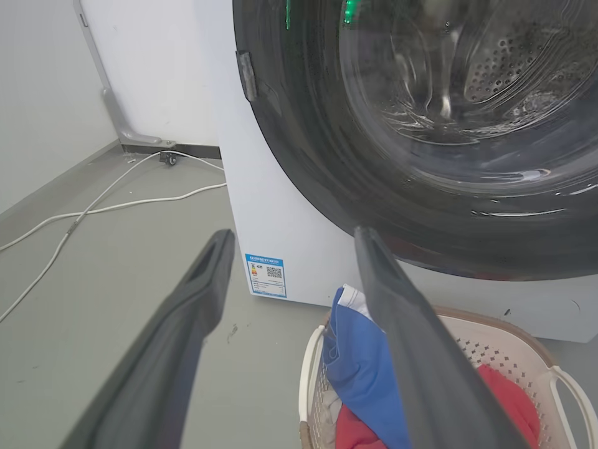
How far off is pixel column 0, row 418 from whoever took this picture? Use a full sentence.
The depth of pixel column 0, row 418 is 49.0 cm.
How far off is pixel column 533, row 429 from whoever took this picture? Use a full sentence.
The depth of pixel column 533, row 429 is 34.4 cm.
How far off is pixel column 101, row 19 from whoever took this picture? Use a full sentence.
The depth of pixel column 101, row 19 is 89.7 cm.
